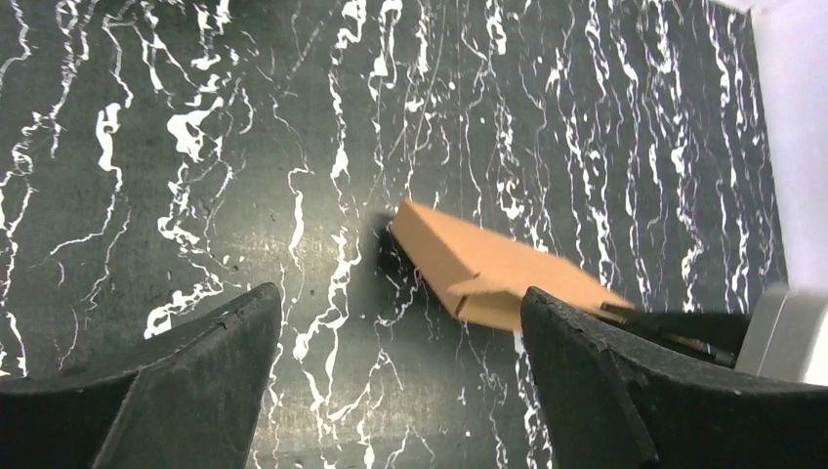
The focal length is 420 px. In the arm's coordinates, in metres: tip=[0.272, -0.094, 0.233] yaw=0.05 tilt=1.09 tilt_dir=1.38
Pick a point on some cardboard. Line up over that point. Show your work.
Cardboard: pixel (481, 269)
Going straight down, the gripper lands at: (291, 300)
Gap right in the image ≈ 0.091 m
Gap up in the image ≈ 0.016 m
Image right, in the arm's axes = (cos(yaw), sin(yaw)) = (cos(0.05), sin(0.05)) = (0.999, 0.050)
Image up, in the arm's axes = (-sin(yaw), cos(yaw)) = (-0.050, 0.999)
Move = gap right · image right + gap up · image up = 0.091 · (0.999, 0.050) + 0.016 · (-0.050, 0.999) = (0.090, 0.021) m
New position = tip + move = (0.272, -0.094) + (0.090, 0.021) = (0.362, -0.073) m
Length of the move = √(0.090² + 0.021²) = 0.092 m
Lined up before moving (within 0.02 m)? 0.092 ≥ 0.02, so no
